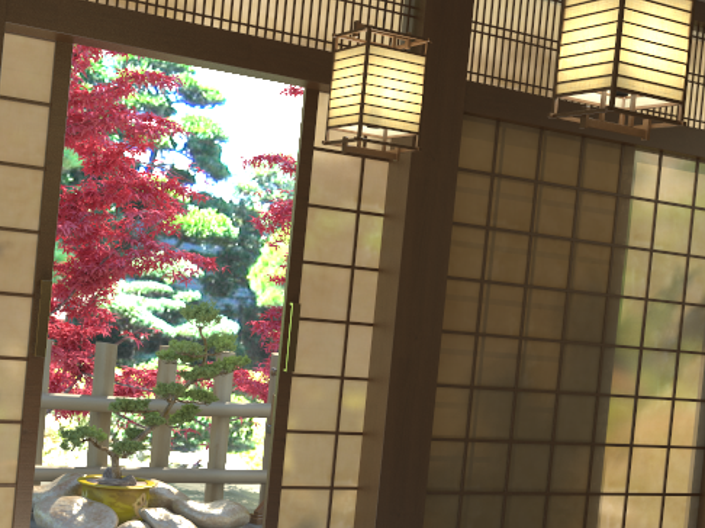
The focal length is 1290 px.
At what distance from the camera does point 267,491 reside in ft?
18.4

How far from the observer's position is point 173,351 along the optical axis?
7.43 metres

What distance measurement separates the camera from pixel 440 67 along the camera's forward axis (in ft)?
18.9

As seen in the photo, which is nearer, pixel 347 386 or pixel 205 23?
pixel 205 23

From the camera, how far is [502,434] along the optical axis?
6.09 meters

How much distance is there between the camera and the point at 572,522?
631cm

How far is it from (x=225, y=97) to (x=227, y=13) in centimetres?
670

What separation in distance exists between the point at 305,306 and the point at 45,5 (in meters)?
1.67

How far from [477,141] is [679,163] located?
1254mm

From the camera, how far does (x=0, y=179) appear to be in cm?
504

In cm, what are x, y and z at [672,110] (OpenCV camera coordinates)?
(163, -78, 654)

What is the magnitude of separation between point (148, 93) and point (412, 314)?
664 cm

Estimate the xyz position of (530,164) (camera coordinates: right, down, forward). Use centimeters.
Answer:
(85, -47, 612)

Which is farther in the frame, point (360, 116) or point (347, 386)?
point (347, 386)

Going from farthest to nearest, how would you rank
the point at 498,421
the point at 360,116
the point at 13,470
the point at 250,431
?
the point at 250,431 > the point at 498,421 > the point at 13,470 > the point at 360,116

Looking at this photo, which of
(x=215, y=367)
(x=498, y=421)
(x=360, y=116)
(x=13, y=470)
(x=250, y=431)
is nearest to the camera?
(x=360, y=116)

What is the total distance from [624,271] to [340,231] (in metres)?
1.58

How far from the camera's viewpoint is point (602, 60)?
294cm

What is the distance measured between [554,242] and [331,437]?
4.79 feet

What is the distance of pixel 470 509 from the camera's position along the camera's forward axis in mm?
6008

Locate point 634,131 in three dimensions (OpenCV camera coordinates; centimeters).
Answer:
(67, -32, 306)

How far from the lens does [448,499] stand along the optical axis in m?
5.95

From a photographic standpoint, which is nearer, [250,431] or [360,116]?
[360,116]
